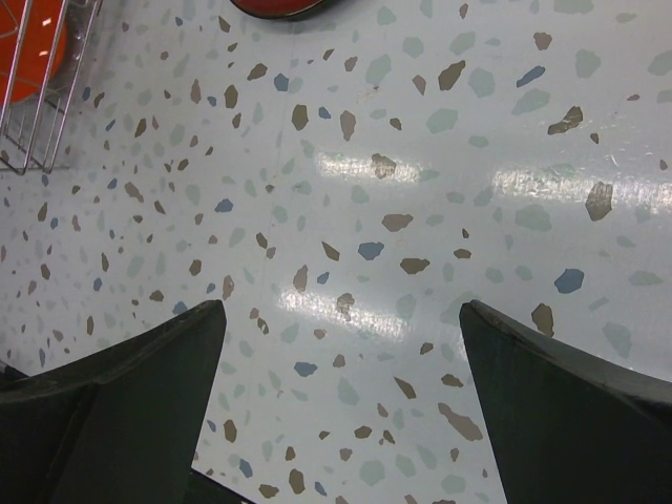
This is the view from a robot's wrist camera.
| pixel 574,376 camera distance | 3.1 inches |
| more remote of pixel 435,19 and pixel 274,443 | pixel 274,443 |
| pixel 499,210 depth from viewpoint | 9.6 inches |
